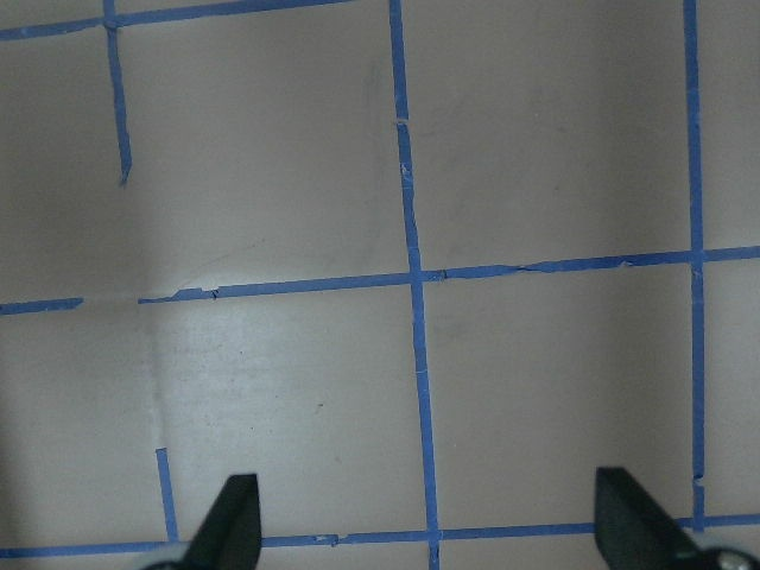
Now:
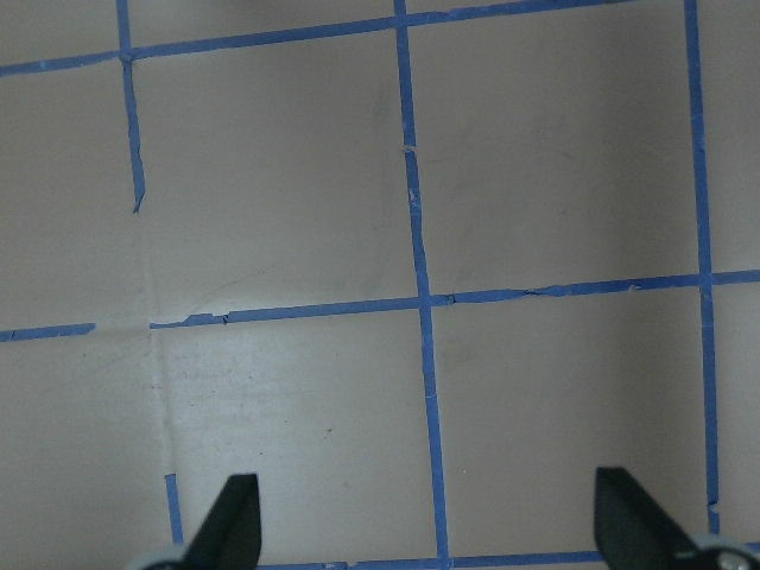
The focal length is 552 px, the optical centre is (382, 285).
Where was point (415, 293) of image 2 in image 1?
[406, 268]
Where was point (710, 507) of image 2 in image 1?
[696, 481]
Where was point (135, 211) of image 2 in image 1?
[122, 184]
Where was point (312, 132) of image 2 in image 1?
[303, 103]
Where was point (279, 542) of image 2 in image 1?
[271, 514]
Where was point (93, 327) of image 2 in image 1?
[81, 301]
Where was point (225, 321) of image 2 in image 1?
[214, 296]
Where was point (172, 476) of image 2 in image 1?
[163, 450]
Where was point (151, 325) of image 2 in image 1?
[140, 300]
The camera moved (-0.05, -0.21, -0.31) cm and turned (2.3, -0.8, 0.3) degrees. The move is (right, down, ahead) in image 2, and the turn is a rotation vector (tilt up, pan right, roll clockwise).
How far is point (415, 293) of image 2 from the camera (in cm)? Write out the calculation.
Match in image 1: (406, 268)
Lens distortion: small
With the camera's turn undone = (406, 268) rotated by (-2.3, 0.8, -0.3) degrees = (414, 290)
Disparity in y = 290 - 293 = -3 px, too small to triangulate
Depth ≈ 48.4 cm
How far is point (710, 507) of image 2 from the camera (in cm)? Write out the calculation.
Match in image 1: (696, 481)
Lens distortion: small
With the camera's turn undone = (696, 481) rotated by (-2.3, 0.8, -0.3) degrees = (712, 506)
Disparity in x = 712 - 710 = 2 px, too small to triangulate
Depth ≈ 48.0 cm
